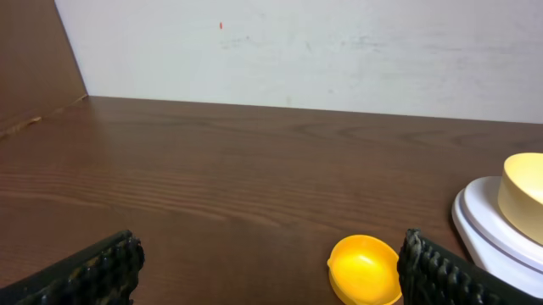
Q1. As the image shows it, is the pale yellow bowl near column 522, row 185 left or right of the bright yellow long-handled scoop near column 365, row 269? Format: JSON
A1. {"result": "right"}

Q2. Toward the pale yellow bowl near column 522, row 185 in the image: is the bright yellow long-handled scoop near column 365, row 269 moved up or down? Format: JSON
A2. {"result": "up"}

Q3. Is the white scale near column 486, row 229 positioned on the left of my jaws? Format: JSON
A3. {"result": false}

Q4. Along the gripper's pointing axis, does a displacement of 21 cm leave the fingertips short of the plane level with the pale yellow bowl near column 522, row 185? Format: JSON
A4. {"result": false}

